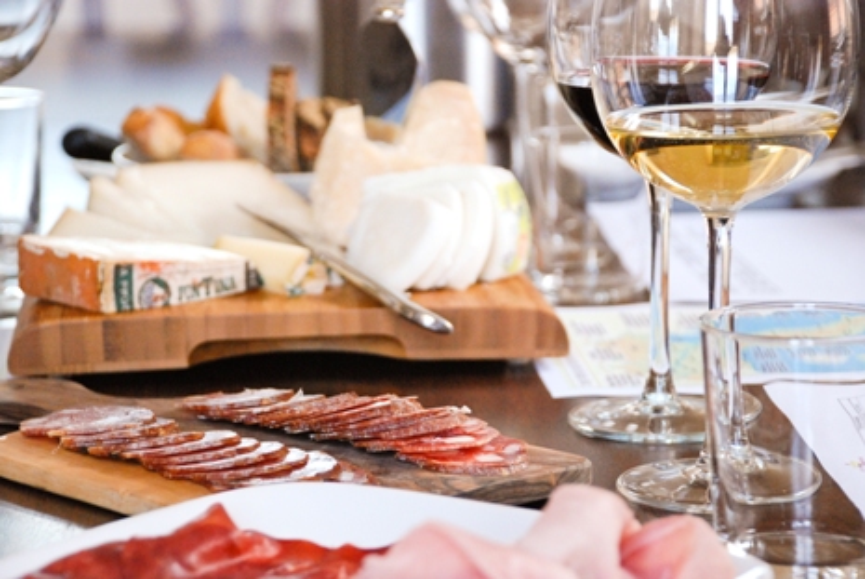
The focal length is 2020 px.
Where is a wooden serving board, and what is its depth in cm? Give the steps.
Pixel: (281, 332)
Edge pixels: (13, 343), (555, 321)
Size in the image = √((555 - 13)² + (343 - 321)²) = 542 px
True size ≈ 29.2 cm
Distance from the camera = focal length × true size / size in the image = 2020 × 29.2 / 542 = 108.8 cm
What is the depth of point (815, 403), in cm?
76.1
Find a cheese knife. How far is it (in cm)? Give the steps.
Pixel: (361, 278)
Edge pixels: (239, 205), (451, 332)
Size in the image = √((451 - 239)² + (332 - 205)²) = 247 px
True size ≈ 13.3 cm
Distance from the camera = focal length × true size / size in the image = 2020 × 13.3 / 247 = 108.8 cm
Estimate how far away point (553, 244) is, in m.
1.405
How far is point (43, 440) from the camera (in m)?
0.917
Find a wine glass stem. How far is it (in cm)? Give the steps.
Pixel: (722, 300)
Edge pixels: (717, 216), (741, 451)
Size in the image = √((741 - 717)² + (451 - 216)²) = 236 px
True size ≈ 10.6 cm
Distance from the camera = focal length × true size / size in the image = 2020 × 10.6 / 236 = 90.7 cm
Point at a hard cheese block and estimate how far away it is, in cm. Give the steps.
Pixel: (127, 272)
Edge pixels: (19, 269), (255, 278)
Size in the image = √((255 - 19)² + (278 - 269)²) = 236 px
True size ≈ 12.9 cm
Distance from the camera = focal length × true size / size in the image = 2020 × 12.9 / 236 = 110.4 cm
